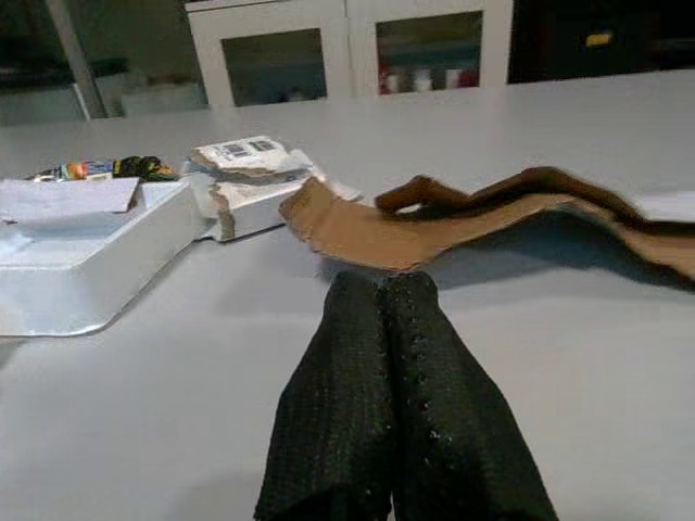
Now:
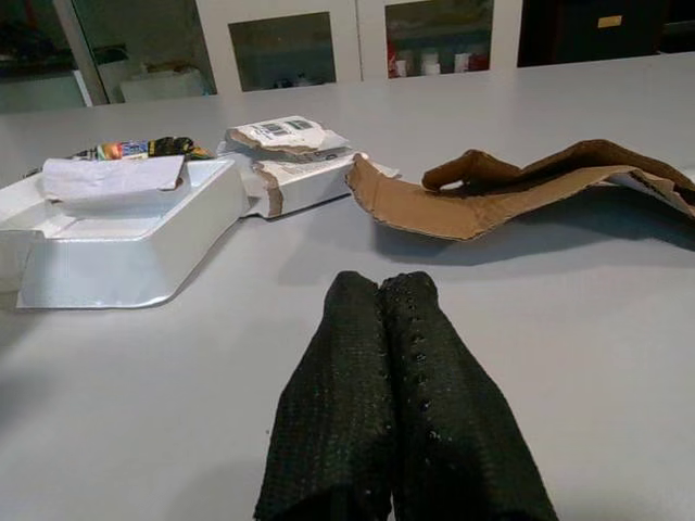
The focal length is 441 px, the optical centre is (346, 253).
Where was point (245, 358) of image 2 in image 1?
[165, 393]
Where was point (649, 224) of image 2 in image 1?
[599, 252]
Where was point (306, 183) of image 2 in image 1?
[260, 207]
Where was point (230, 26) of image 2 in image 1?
[223, 42]
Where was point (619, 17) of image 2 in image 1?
[607, 36]
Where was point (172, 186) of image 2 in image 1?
[124, 208]
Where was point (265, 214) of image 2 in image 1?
[218, 237]
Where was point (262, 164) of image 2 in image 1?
[219, 186]
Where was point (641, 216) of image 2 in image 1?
[592, 244]
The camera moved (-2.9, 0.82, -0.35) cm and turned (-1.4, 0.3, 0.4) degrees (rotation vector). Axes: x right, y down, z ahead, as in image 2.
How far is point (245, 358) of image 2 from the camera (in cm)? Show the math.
In image 1: (165, 393)
Lens distortion: small
Without the rotation = (165, 393) rotated by (1.4, -0.3, -0.4) degrees = (165, 383)
Shift in x = 165 - 245 = -80 px
Pixels from centre = 165 - 346 = -181 px
Depth = (focal length × move right - pixels from centre × move ahead) / shift = (441 × (-2.9) - (-181) × (-0.35)) / (-80) = (-1278.9 - 63.35) / (-80) = -1342.25 / (-80) = 16.8 cm
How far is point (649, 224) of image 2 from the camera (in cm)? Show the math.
In image 1: (599, 252)
Lens distortion: small
Without the rotation = (599, 252) rotated by (1.4, -0.3, -0.4) degrees = (596, 239)
Shift in x = 596 - 649 = -53 px
Pixels from centre = 596 - 346 = 250 px
Depth = (focal length × move right - pixels from centre × move ahead) / shift = (441 × (-2.9) - 250 × (-0.35)) / (-53) = (-1278.9 - (-87.5)) / (-53) = -1191.4 / (-53) = 22.5 cm
